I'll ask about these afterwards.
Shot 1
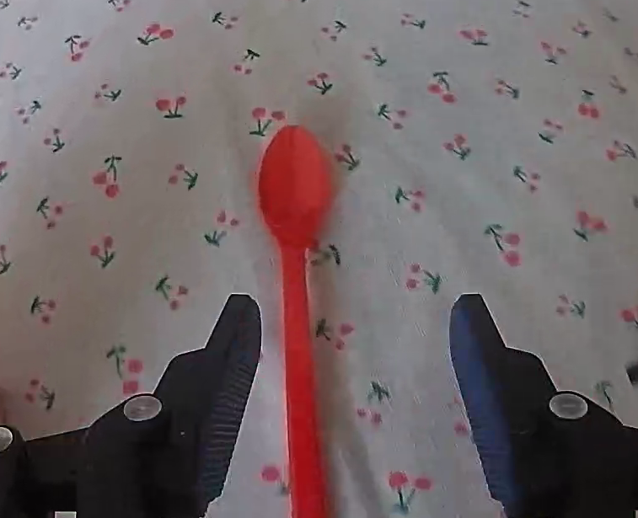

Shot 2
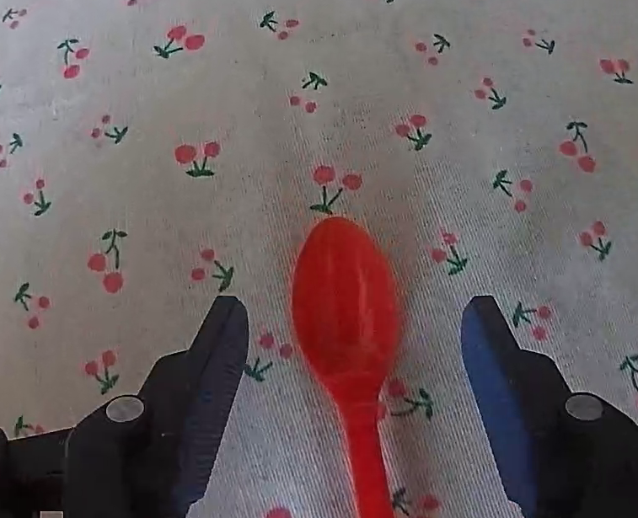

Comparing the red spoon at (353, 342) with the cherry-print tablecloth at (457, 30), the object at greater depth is the cherry-print tablecloth.
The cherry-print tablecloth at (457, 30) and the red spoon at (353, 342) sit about 11.2 centimeters from each other.
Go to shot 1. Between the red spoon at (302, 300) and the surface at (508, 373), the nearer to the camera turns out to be the surface at (508, 373).
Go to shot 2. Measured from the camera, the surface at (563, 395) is 8.4 centimeters away.
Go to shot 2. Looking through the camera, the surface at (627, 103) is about 15.4 centimeters away.
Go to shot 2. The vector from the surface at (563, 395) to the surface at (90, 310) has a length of 12.4 centimeters.
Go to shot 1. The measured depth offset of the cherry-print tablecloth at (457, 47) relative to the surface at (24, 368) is 5.7 centimeters.
